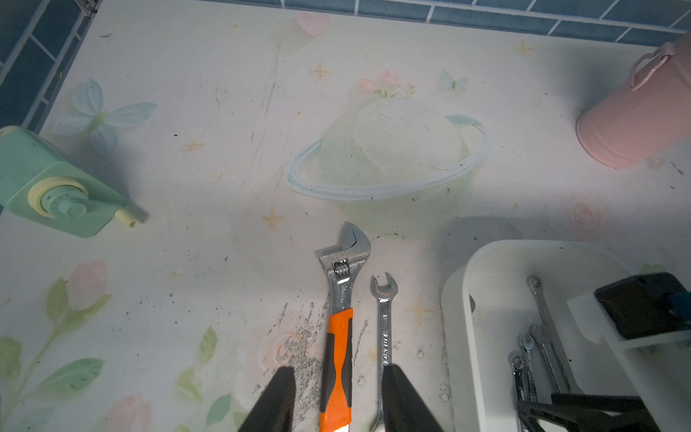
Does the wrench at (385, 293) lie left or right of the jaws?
right
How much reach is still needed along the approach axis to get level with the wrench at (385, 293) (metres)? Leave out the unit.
0.136
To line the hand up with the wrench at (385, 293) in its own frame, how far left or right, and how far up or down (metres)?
0.049 right, then 0.082 down
